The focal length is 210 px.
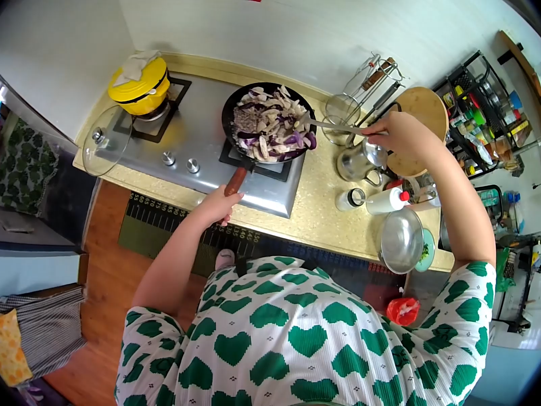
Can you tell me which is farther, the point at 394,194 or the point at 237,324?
the point at 394,194

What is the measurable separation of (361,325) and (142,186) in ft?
2.279

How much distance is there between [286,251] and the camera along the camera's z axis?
1510mm

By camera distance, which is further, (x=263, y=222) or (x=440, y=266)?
(x=440, y=266)

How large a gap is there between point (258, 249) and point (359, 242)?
881 millimetres

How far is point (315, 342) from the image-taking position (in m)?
0.210

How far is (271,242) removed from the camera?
1.495 metres

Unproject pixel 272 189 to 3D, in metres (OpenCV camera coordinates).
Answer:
(0.007, -0.044, 0.670)

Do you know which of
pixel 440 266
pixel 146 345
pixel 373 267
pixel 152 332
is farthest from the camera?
pixel 373 267

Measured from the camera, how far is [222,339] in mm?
213

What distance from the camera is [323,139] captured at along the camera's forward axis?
0.756m

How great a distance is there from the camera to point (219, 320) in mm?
245

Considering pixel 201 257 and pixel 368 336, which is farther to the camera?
pixel 201 257

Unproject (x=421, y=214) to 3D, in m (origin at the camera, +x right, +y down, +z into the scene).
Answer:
(0.719, 0.063, 0.808)

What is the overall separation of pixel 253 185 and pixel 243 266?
0.283 metres

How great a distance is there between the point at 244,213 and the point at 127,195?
4.012 ft

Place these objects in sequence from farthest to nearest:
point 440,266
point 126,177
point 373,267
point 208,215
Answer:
point 373,267 → point 440,266 → point 126,177 → point 208,215

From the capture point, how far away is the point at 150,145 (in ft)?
2.106

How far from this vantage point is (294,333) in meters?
0.225

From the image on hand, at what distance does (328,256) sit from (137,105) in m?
1.523

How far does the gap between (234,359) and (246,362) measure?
0.046 feet

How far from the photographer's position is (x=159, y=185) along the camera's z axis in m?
0.609

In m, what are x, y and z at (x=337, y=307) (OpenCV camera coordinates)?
(0.095, 0.148, 0.260)
